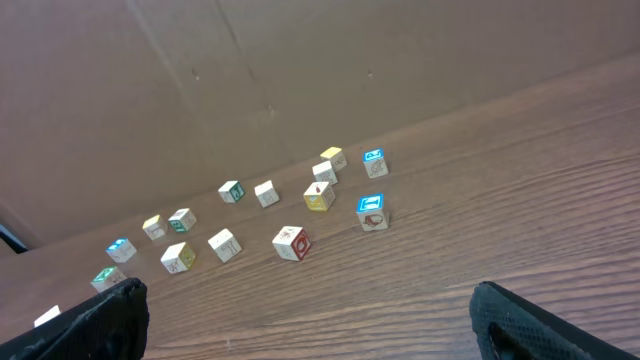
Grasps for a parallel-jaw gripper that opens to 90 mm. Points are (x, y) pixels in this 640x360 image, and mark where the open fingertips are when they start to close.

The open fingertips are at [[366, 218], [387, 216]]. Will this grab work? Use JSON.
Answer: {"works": false, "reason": "too_narrow"}

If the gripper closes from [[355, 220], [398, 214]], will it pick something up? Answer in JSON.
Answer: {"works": true}

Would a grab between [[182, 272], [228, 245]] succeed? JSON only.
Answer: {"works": false, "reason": "finger_hits_object"}

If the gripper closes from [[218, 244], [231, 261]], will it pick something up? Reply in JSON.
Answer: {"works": true}

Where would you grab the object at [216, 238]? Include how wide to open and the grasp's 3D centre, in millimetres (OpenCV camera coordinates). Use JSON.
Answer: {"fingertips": [[205, 265], [251, 238]], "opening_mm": 72, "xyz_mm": [-123, 102, 453]}

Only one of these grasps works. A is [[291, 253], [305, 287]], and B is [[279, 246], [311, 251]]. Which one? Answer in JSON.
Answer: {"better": "B", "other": "finger_hits_object"}

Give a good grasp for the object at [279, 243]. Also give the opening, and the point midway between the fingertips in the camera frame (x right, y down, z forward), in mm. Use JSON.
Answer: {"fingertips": [[275, 271], [312, 228]], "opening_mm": 76, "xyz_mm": [-27, 86, 399]}

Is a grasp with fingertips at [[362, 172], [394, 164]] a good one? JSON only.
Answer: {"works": true}

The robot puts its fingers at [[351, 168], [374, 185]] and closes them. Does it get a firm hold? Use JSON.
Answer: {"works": false, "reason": "slips"}

